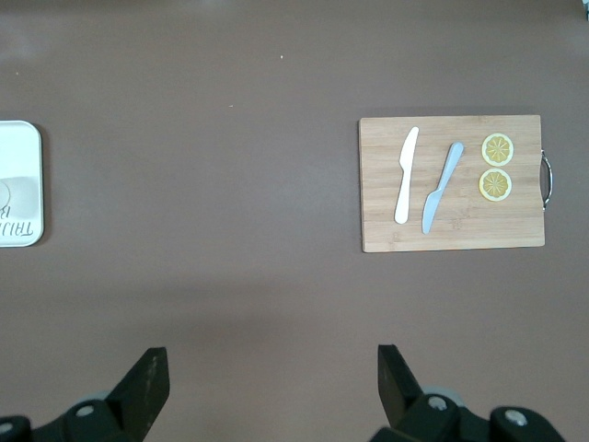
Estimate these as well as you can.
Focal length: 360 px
How far away does the wooden cutting board @ (452, 182) sit from the point where this was shot?
A: 33.2 centimetres
B: 63.2 centimetres
C: 17.4 centimetres
B
Not the length, the width: how wide is the wooden cutting board @ (452, 182)?
A: 8.7 centimetres
B: 21.0 centimetres
C: 32.6 centimetres
D: 13.5 centimetres
C
